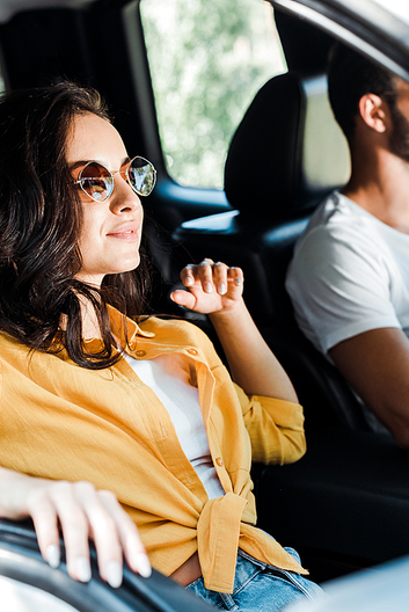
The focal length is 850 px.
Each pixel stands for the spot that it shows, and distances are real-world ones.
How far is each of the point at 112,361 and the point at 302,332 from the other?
856 millimetres

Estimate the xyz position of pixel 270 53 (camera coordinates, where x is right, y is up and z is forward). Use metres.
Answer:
(0.62, 2.37, 8.14)

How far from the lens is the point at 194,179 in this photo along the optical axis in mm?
8071

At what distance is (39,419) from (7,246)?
0.35 meters

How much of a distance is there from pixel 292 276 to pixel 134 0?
4.54 feet

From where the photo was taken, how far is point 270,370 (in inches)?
73.7

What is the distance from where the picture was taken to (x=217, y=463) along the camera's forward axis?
1.54 m

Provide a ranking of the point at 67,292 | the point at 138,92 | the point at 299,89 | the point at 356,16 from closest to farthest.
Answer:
the point at 356,16 → the point at 67,292 → the point at 299,89 → the point at 138,92

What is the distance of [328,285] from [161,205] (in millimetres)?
1081

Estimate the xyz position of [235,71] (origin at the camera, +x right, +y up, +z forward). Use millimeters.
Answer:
(294, 2208, 8129)

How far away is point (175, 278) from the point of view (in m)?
2.67

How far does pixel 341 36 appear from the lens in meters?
0.83

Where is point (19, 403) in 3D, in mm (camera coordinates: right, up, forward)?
(-295, -156, 1351)

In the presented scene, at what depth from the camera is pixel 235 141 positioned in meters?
2.55

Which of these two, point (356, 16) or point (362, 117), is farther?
point (362, 117)

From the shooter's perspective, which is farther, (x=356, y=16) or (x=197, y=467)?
(x=197, y=467)

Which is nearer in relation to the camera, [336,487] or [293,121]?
[336,487]

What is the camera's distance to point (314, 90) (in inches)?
96.8

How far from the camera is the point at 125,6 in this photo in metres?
3.07

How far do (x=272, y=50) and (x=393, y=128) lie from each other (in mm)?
6273

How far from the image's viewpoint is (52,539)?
0.87 meters

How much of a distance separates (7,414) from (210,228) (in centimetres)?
130

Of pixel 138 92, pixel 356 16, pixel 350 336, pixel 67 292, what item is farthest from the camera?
pixel 138 92
